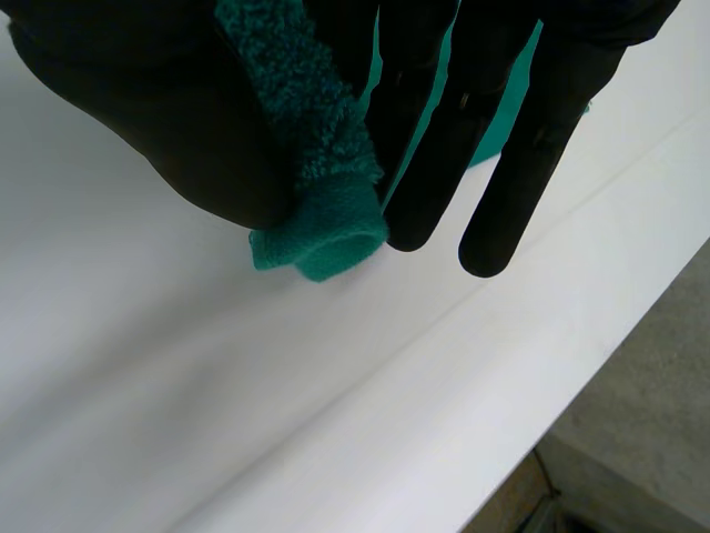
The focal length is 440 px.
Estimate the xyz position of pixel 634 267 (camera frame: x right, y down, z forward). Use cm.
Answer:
(24.3, 0.4, 37.2)

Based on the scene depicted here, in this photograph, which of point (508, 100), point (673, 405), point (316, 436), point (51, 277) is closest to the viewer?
point (51, 277)

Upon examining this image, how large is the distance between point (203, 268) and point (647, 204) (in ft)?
1.280

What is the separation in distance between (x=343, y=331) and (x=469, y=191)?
12.0 centimetres

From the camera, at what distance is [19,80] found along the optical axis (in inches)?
5.93

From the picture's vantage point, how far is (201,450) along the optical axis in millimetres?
181

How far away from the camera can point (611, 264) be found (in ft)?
1.156

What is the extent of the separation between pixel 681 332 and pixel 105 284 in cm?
93.5

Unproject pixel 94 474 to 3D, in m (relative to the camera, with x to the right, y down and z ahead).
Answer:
(-0.095, 0.079, 0.161)

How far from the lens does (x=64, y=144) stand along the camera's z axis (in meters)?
0.158

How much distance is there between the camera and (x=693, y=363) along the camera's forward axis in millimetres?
795

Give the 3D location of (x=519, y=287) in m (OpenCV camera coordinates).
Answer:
(0.113, 0.016, 0.292)

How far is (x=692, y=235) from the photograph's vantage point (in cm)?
43.7

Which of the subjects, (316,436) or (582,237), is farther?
(582,237)

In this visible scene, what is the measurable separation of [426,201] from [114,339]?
0.413 feet

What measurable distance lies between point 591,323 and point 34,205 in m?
0.356

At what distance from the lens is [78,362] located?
0.519 ft

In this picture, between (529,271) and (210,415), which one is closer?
(210,415)

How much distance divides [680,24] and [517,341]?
0.390 m

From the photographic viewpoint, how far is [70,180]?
158 millimetres

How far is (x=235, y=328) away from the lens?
189 millimetres

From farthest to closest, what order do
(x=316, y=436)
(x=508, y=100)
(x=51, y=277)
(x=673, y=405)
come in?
(x=673, y=405), (x=508, y=100), (x=316, y=436), (x=51, y=277)

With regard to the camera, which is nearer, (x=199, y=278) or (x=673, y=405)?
(x=199, y=278)
